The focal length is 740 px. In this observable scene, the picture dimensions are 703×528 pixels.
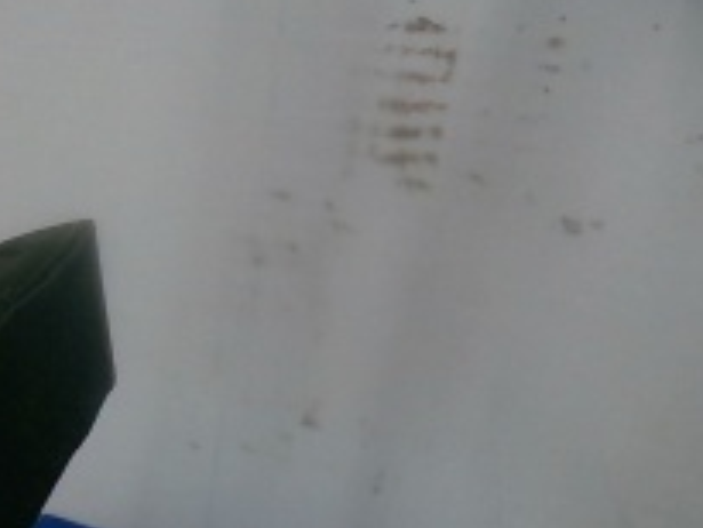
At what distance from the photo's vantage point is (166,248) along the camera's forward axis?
0.34m

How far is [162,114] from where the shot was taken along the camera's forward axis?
33.8 cm

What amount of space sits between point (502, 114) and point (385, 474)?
6.53 inches

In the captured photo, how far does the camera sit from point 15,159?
0.36 metres

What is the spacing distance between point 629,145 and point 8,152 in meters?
0.28

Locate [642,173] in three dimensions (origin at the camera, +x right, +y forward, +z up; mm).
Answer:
(118, 299, 37)

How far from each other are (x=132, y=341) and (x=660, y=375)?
0.775ft

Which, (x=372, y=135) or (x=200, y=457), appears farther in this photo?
(x=200, y=457)

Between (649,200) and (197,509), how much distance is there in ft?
0.81

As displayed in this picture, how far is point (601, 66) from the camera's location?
29.7 centimetres

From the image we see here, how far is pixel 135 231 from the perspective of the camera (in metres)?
0.35

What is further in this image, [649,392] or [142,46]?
[142,46]

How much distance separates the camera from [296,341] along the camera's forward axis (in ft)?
1.11

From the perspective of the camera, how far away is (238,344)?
34.3cm

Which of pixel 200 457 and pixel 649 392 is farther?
pixel 200 457

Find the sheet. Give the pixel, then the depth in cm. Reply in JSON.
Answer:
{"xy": [492, 245], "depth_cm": 31.4}

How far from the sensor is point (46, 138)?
35.2 centimetres

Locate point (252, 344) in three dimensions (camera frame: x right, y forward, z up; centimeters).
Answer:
(-4.5, 34.2, -3.7)
